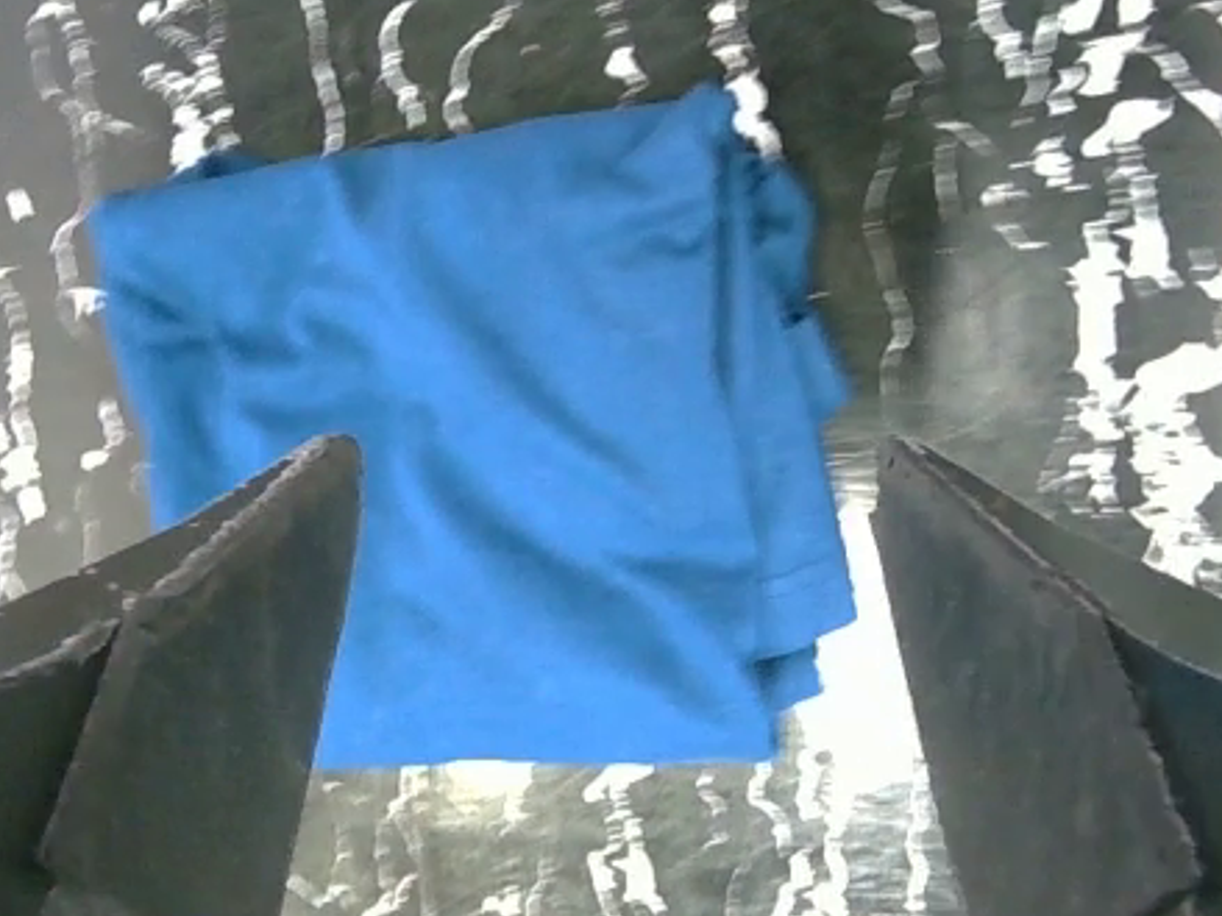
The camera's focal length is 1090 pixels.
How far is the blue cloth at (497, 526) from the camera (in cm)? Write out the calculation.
Real size ~ 19.5 cm
Opposite edges: (444, 143), (530, 758)
Size in the image = sqrt((530 - 444)**2 + (758 - 143)**2) = 621 px
Distance = focal length * real size / size in the image = 1090 * 19.5 / 621 = 34.2 cm
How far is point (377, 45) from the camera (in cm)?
36.0
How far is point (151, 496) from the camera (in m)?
0.36
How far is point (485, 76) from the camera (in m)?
0.36
